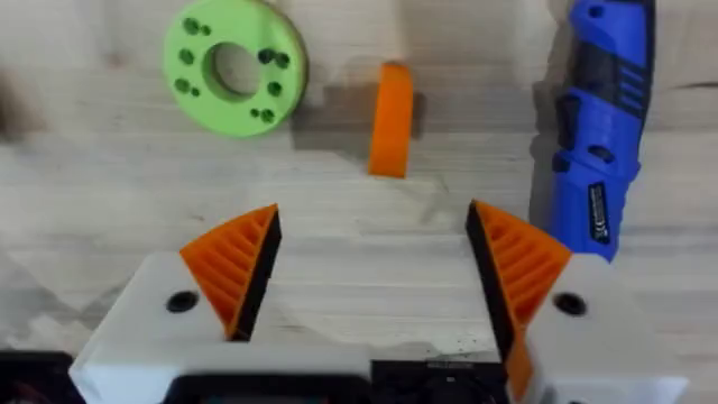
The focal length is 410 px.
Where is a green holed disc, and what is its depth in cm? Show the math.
Position in the image: (215, 23)
Edges: (164, 68), (305, 68)
Size in pixels = 305 - 164 = 141 px
True size ~ 9.1 cm
Depth = focal length * true size / size in pixels = 410 * 9.1 / 141 = 26.5 cm
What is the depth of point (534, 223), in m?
0.329
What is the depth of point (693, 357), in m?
0.395
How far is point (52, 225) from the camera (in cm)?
35.3
